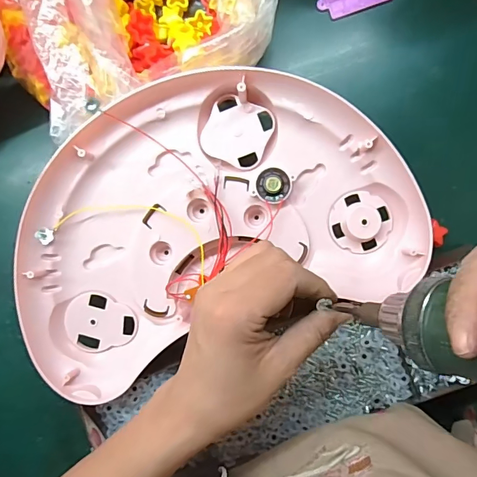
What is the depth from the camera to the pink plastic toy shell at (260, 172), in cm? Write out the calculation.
Edges: (15, 305), (404, 159)
Physical size parallel to the image plane ~ 37.0 cm
Size in pixels = sqrt((404 - 15)**2 + (305 - 159)**2) = 415 px
Focal length ~ 400 px
Distance from the camera = focal length * physical size / size in pixels = 400 * 37.0 / 415 = 35.7 cm
